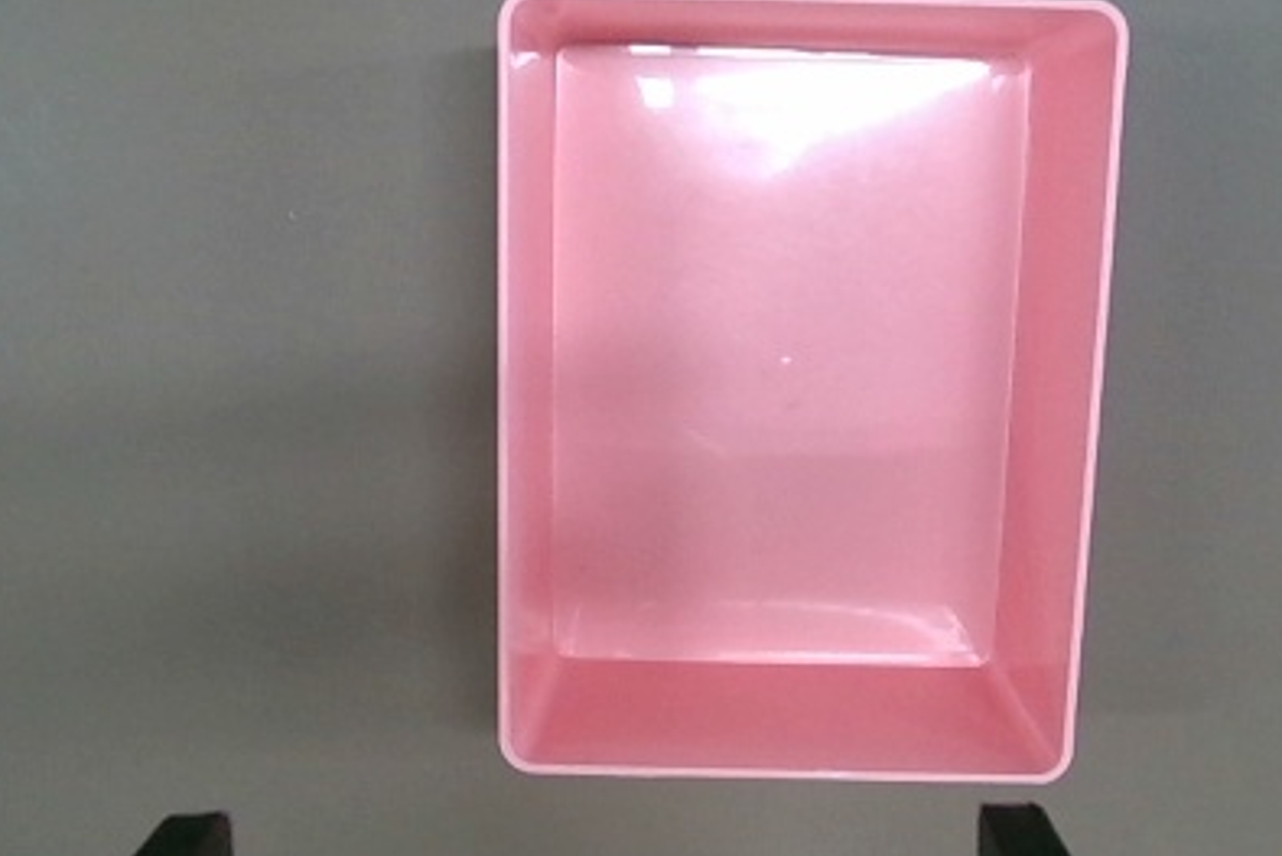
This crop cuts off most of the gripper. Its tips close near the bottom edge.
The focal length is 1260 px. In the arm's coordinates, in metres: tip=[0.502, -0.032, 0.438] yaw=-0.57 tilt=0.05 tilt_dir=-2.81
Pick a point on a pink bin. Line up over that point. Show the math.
Pink bin: at (808, 219)
Going straight down, the gripper lands at: (685, 354)
Error right in the picture ≈ 0.058 m
Error up in the picture ≈ 0.063 m
Picture right, in the arm's axes = (cos(yaw), sin(yaw)) = (cos(-0.57), sin(-0.57)) = (0.842, -0.540)
Picture up, in the arm's axes = (-sin(yaw), cos(yaw)) = (0.540, 0.842)
Move = error right * picture right + error up * picture up = 0.058 * (0.842, -0.540) + 0.063 * (0.540, 0.842) = (0.083, 0.022) m
Goal = tip + move = (0.502, -0.032) + (0.083, 0.022) = (0.585, -0.010) m
Distance to move = sqrt(0.083^2 + 0.022^2) = 0.086 m
Lined up already (within 0.02 m)? 0.086 >= 0.02, so no
